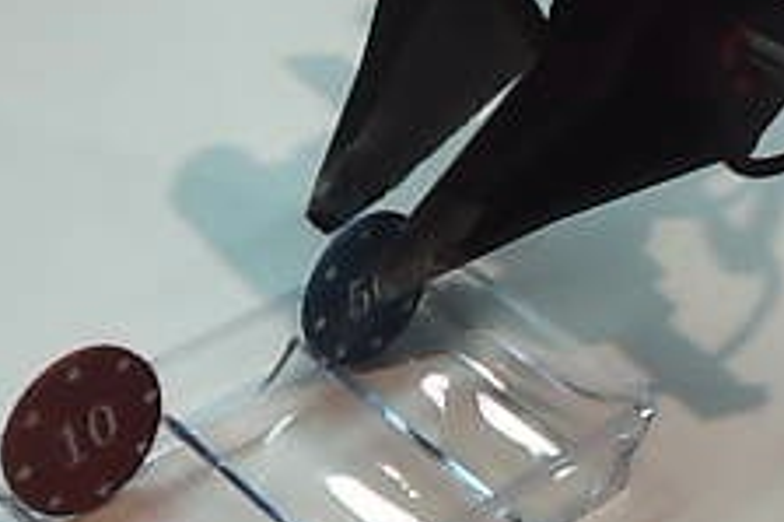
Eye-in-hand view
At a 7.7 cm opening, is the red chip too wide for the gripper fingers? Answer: No.
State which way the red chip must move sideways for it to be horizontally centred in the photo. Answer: Right.
